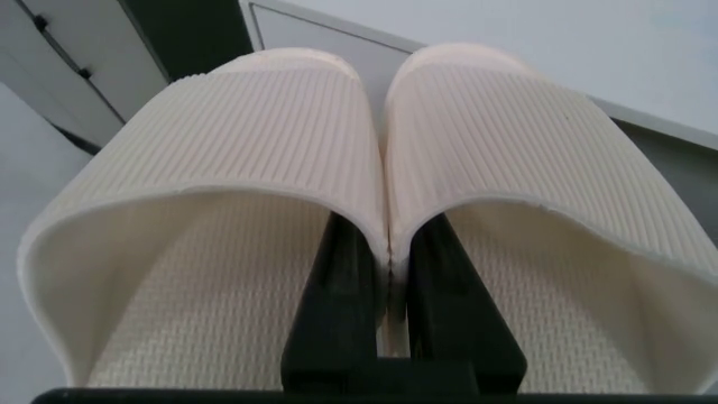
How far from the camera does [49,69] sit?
44.9 centimetres

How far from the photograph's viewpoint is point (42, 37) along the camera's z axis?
391mm
